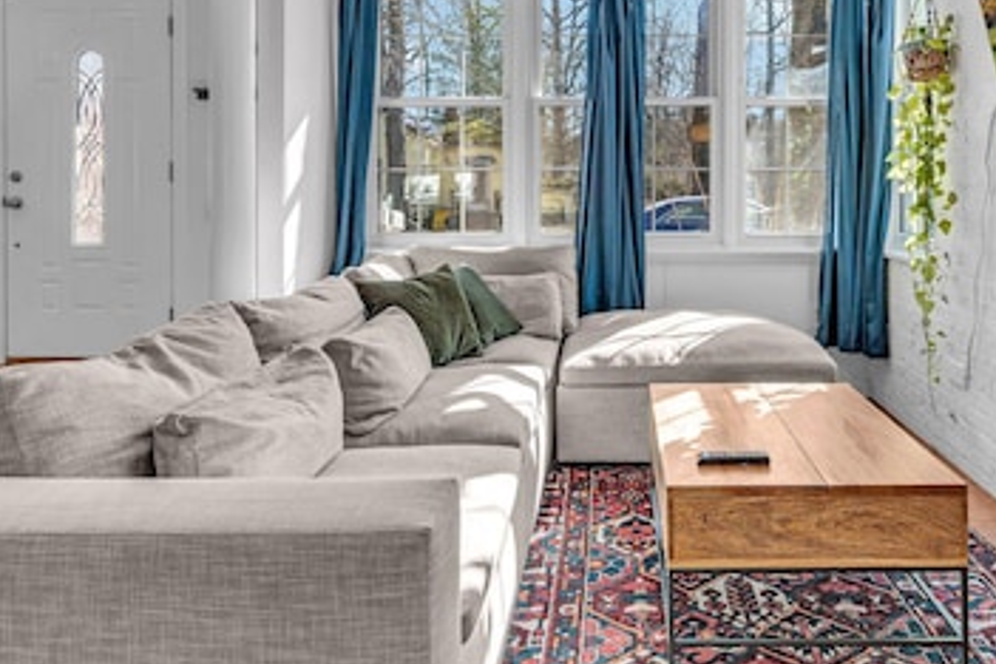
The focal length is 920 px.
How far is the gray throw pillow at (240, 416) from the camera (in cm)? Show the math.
Edge pixels: (152, 432), (344, 431)
True span ≈ 38.4 cm
Apparent span = √((344 − 152)² + (432 − 431)²) = 192 px
Depth = focal length × true span / apparent span = 920 × 38.4 / 192 = 184.0 cm
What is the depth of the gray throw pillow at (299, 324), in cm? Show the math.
Edge pixels: (249, 332), (358, 293)
True span ≈ 35.8 cm
Apparent span = √((358 − 249)² + (332 − 293)²) = 116 px
Depth = focal length × true span / apparent span = 920 × 35.8 / 116 = 283.9 cm
